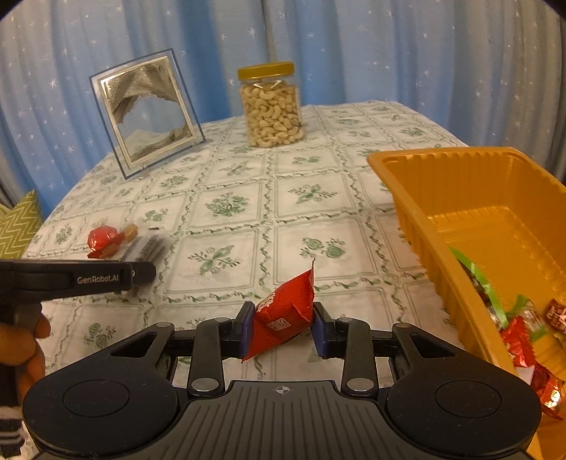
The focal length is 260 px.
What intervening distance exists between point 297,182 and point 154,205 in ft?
0.63

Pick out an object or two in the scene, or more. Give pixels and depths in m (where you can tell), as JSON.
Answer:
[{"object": "red snack packet", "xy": [283, 315], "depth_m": 0.125}, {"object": "green cushion", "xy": [17, 226]}, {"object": "orange tray", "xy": [417, 226], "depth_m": 0.141}]

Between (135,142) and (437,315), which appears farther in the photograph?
(135,142)

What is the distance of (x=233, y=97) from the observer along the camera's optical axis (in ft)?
1.99

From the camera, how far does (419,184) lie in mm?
219

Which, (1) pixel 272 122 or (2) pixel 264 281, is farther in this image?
(1) pixel 272 122

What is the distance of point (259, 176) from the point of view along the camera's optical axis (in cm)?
33.5

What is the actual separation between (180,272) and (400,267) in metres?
0.19

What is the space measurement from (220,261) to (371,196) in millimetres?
170

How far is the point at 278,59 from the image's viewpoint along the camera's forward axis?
1.815 ft

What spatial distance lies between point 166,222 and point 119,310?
0.411 ft

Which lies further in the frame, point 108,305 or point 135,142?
point 135,142

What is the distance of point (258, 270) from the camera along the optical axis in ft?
0.72

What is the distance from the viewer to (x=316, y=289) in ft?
0.64

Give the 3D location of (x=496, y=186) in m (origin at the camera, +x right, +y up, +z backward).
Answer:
(0.238, 0.065, -0.218)

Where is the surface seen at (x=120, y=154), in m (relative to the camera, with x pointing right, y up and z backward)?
(-0.282, 0.159, -0.381)

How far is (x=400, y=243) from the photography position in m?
0.22

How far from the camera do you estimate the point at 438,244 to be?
12.6cm
